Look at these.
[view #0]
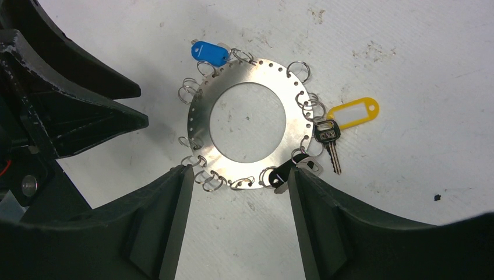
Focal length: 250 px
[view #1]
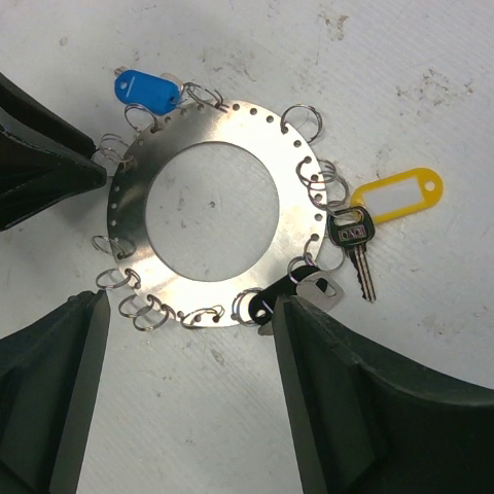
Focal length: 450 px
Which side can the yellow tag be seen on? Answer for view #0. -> right
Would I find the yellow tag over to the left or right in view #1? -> right
